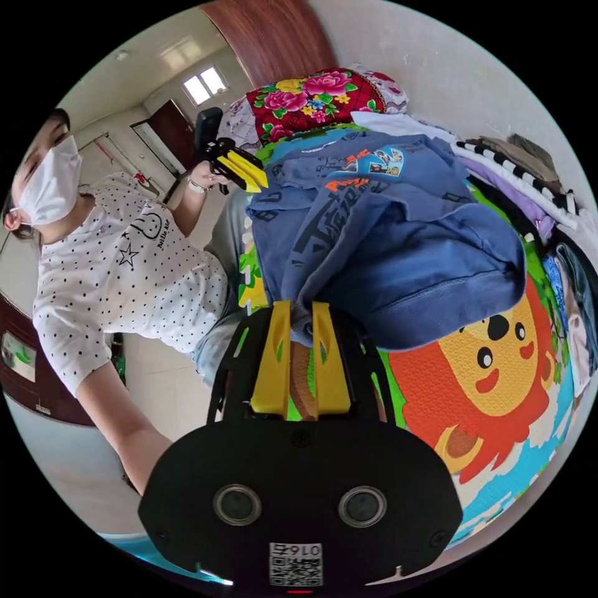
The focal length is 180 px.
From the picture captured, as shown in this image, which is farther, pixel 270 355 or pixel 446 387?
pixel 446 387

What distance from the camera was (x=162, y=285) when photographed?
33.1 cm

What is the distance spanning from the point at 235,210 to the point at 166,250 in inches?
12.18

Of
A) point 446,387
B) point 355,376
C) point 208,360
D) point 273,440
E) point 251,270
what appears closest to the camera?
point 273,440

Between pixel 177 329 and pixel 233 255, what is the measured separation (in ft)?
1.043

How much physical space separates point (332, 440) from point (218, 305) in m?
0.513

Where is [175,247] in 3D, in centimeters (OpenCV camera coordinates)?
(-32.2, -14.4, 37.0)

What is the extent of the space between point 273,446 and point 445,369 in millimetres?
211

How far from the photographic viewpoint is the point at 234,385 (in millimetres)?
65

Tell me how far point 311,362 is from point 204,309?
376 mm

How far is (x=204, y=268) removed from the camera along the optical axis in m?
0.456

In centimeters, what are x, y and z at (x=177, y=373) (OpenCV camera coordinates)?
(-107.4, 60.0, 122.6)

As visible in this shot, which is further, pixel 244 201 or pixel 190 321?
pixel 244 201

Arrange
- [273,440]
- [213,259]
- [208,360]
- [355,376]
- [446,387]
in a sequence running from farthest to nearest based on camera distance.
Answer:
1. [213,259]
2. [208,360]
3. [446,387]
4. [355,376]
5. [273,440]

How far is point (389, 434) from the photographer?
0.044 metres

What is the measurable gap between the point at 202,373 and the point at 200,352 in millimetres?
61

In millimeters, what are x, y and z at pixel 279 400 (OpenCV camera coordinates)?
(-8, 37, 61)

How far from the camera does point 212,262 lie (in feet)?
1.661

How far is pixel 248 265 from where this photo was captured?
0.301 m

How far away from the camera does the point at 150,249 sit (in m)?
0.294

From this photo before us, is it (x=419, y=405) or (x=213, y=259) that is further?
(x=213, y=259)

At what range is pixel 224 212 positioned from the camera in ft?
1.828

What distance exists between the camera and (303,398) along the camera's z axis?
7.38 inches
